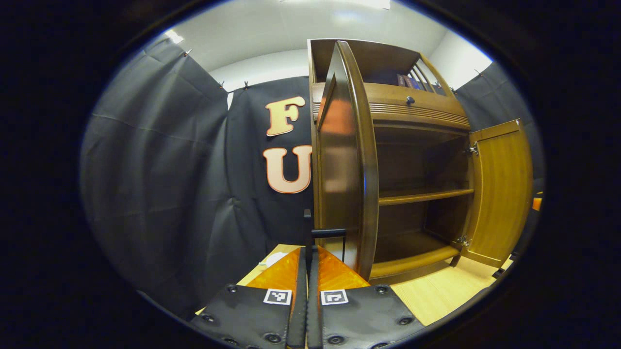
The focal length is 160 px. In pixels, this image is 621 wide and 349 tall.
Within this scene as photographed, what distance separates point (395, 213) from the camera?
0.689 metres

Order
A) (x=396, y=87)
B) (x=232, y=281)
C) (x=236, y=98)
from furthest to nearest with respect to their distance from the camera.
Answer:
(x=236, y=98)
(x=232, y=281)
(x=396, y=87)

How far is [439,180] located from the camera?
1.777 ft

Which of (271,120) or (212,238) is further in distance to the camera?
(271,120)

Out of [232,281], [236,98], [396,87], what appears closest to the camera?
[396,87]

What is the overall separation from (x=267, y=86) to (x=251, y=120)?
0.360 meters

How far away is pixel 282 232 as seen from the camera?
101.8 cm

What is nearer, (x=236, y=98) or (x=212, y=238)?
(x=212, y=238)

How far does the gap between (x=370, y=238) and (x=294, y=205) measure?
892 millimetres

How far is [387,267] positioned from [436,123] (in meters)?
0.553

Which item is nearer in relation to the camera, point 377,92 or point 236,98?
point 377,92

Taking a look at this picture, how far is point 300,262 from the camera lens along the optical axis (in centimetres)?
9.7

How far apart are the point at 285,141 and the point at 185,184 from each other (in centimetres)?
66.6

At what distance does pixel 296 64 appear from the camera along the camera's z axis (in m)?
0.998

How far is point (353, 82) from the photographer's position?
4.04 inches

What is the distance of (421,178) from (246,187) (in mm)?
1081

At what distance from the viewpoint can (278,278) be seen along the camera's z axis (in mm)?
74

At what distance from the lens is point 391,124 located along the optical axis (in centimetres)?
34.4

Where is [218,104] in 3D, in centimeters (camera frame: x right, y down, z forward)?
(-68.1, -60.9, 88.9)

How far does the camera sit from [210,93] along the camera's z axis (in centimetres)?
78.8

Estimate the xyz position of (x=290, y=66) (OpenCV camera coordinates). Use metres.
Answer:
(-0.163, -1.078, 1.007)

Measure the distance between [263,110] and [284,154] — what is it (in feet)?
1.403

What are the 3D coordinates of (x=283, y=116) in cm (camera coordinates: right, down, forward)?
(-17.6, -45.4, 94.5)
